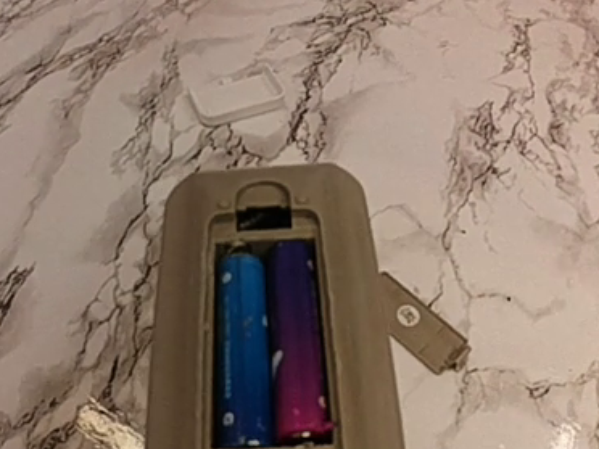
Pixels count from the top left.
[request] hey which is further back, the point at <74, 325> or the point at <271, 198>
[reply] point at <74, 325>
[request] How far are the point at <74, 325> and the point at <585, 100> from each other? (in m) Number only.
[reply] 0.377
[request] Estimate depth: the point at <313, 443>. (in m) Number only.
[reply] 0.089
[request] Distance from camera: which is greater, the point at <78, 367> or the point at <585, 100>?
[reply] point at <585, 100>
[request] Can you tell how far the point at <92, 345> is from the camera? (in m) Number only.
[reply] 0.239
[request] i need the depth for the point at <445, 436>
(in m) Number only.
[reply] 0.222
[request] Estimate the distance that separates the point at <445, 436> and the point at <313, 443>. (in m) Number only.
[reply] 0.156
